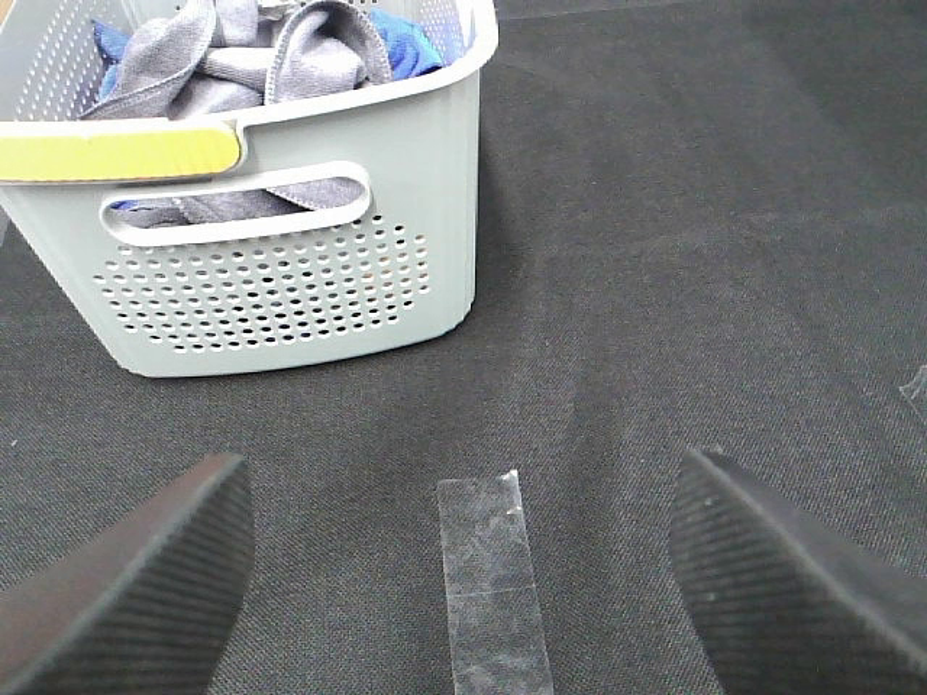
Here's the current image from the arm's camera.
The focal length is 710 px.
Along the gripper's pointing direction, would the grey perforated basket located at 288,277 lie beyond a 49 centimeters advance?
no
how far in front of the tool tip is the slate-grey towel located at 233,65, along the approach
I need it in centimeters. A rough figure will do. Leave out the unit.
38
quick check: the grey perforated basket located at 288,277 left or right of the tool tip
left
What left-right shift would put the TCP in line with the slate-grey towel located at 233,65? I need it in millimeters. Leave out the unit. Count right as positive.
-137
